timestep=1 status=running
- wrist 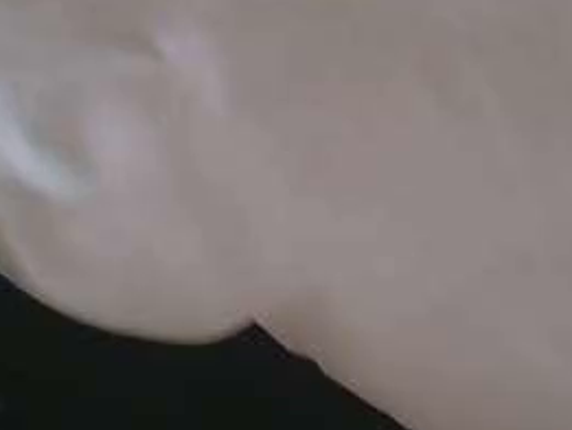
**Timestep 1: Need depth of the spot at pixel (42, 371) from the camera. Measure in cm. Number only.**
29.1

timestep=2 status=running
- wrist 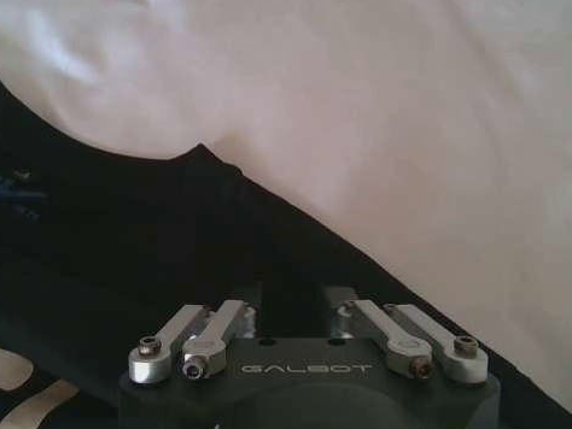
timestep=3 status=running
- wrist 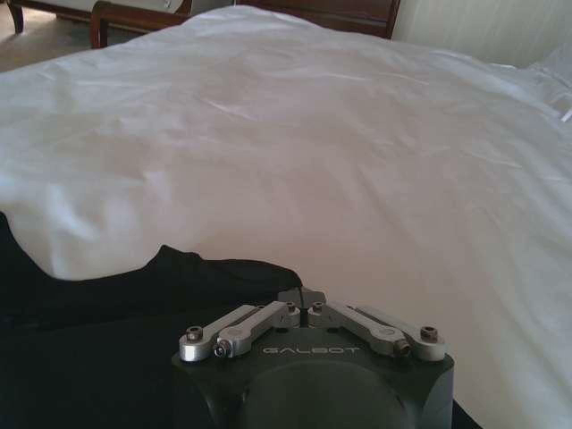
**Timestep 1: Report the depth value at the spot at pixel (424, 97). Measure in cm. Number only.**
37.4

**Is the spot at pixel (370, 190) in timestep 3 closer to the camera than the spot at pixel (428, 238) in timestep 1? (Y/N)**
N.

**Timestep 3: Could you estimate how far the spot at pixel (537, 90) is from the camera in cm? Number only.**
83.3

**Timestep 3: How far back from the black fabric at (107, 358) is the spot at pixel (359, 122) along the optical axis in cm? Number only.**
30.8

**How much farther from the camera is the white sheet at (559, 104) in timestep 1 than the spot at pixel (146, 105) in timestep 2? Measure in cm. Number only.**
8.6

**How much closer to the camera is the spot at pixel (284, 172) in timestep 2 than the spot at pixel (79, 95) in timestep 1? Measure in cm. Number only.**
10.9

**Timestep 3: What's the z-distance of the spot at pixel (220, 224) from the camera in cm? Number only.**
31.5

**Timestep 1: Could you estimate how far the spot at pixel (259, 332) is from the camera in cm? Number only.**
29.3

